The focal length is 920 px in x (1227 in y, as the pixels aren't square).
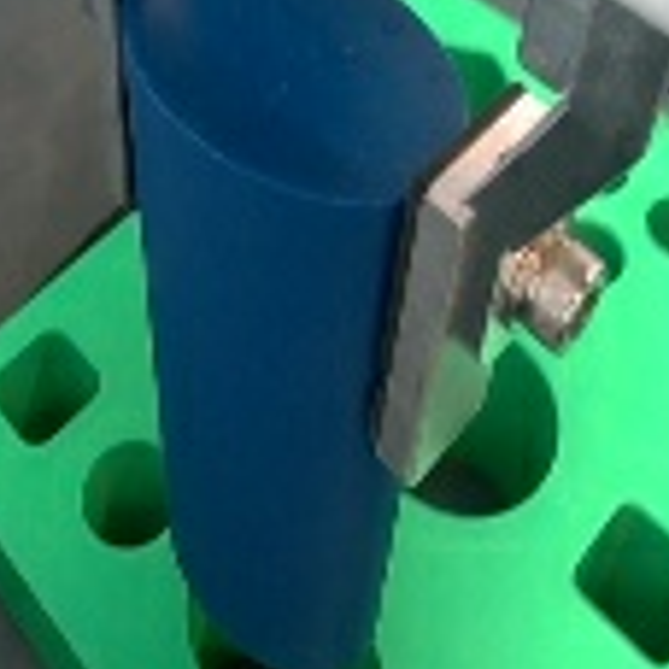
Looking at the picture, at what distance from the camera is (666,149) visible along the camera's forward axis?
0.318 m

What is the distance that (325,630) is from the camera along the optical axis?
0.178 m

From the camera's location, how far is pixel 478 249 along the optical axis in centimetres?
11.4

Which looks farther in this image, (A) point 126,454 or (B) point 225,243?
(A) point 126,454

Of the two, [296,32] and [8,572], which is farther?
[8,572]

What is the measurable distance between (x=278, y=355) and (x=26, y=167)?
0.234m

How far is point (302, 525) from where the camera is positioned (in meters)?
0.156

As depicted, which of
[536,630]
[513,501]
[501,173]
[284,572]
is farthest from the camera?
[513,501]

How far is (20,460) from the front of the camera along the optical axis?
0.243m

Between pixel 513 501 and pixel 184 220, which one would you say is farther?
pixel 513 501

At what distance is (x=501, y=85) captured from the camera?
0.339 m

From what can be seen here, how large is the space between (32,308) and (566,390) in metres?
0.156

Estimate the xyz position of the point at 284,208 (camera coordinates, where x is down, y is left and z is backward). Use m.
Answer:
(-0.012, 0.006, -0.117)

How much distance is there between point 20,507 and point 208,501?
3.85 inches

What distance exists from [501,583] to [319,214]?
5.31 inches

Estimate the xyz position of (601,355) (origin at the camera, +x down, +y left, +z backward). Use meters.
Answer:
(0.005, -0.074, -0.271)

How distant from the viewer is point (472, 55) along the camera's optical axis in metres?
0.343

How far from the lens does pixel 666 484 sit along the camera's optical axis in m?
0.249

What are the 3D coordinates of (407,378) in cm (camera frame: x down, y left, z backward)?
(0.5, -1.0, -13.0)

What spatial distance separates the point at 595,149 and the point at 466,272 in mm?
18

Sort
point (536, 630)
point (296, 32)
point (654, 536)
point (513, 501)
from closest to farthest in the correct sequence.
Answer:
point (296, 32) → point (536, 630) → point (654, 536) → point (513, 501)

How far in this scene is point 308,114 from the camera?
125 millimetres
